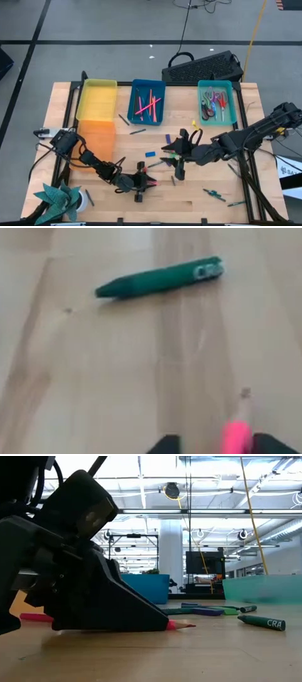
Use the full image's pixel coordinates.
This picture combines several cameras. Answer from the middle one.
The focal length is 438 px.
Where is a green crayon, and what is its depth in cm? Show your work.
Location: (161, 275)
Opposite edges: (95, 295), (222, 266)
Size in pixels = sqrt((222 - 95)**2 + (295 - 266)**2) = 130 px
Physical size ~ 5.5 cm
Distance = focal length * physical size / size in pixels = 438 * 5.5 / 130 = 18.5 cm
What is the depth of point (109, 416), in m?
0.139
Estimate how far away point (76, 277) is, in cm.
19.7
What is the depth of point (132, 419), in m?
0.137
